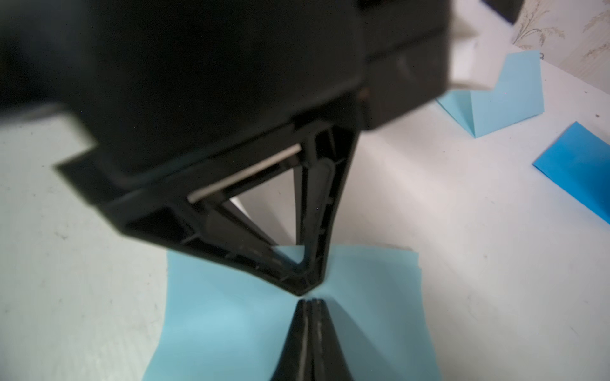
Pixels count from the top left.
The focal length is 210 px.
Between the point at (497, 287) and the paper near (225, 316), the lens is nearest to the paper near (225, 316).
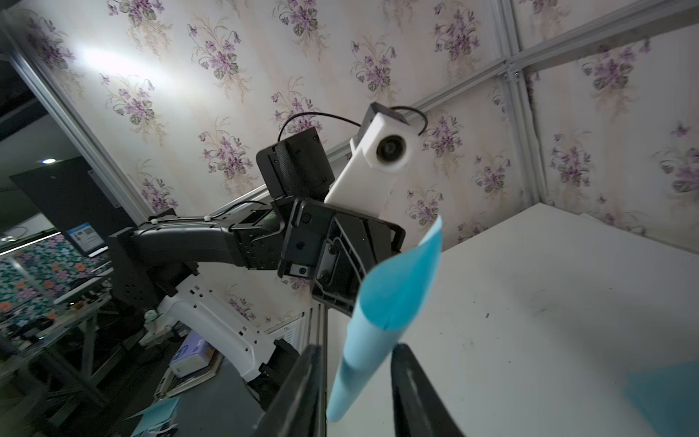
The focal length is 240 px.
Between the point at (233, 18) and the point at (223, 193), the lens is nearest to the point at (233, 18).
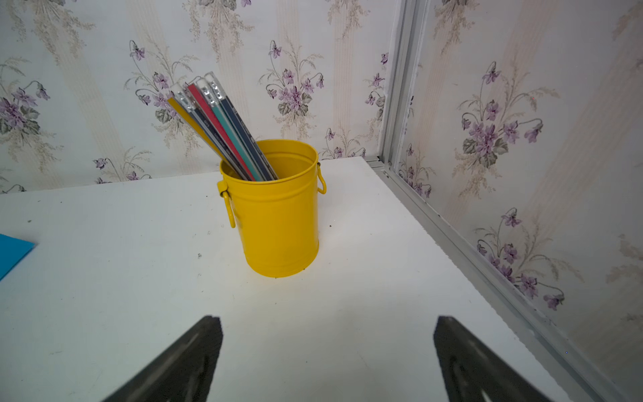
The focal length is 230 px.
Between the point at (131, 367) and the point at (262, 117), the lens is nearest to the point at (131, 367).
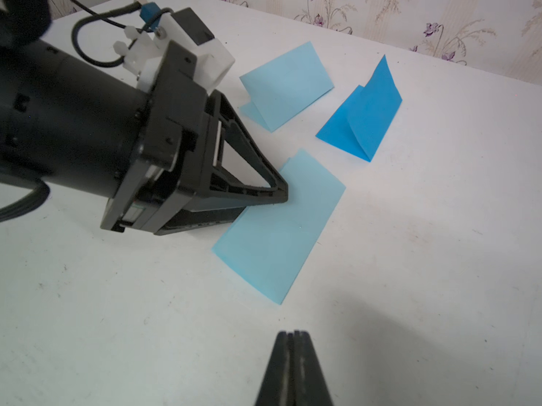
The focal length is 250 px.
Between the point at (364, 150) and the point at (81, 294), the lens is nearest to the point at (81, 294).
